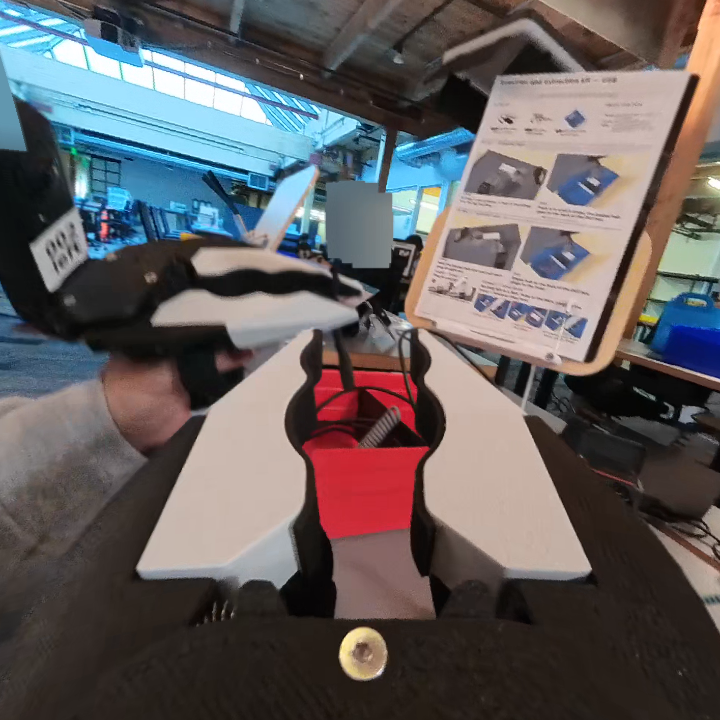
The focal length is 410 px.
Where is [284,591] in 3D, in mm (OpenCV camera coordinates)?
(-55, 171, 300)

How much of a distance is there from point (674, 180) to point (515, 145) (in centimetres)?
267.6

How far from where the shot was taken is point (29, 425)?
247 mm

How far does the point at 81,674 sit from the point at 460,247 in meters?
0.728

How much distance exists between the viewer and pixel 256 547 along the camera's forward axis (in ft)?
0.216

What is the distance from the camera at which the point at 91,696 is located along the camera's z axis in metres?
0.048

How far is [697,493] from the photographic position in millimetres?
562

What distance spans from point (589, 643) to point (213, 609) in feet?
0.175

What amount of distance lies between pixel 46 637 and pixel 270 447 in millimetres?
43

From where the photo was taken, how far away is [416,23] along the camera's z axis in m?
4.448

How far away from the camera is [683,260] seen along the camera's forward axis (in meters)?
4.709

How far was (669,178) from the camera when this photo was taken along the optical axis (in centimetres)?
256.9

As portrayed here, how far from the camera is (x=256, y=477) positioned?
0.079 metres

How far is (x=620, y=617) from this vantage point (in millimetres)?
56

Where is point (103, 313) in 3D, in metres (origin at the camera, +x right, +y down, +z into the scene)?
(-0.129, -0.023, 0.210)

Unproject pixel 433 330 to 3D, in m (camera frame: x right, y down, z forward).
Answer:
(0.126, -0.050, 0.696)
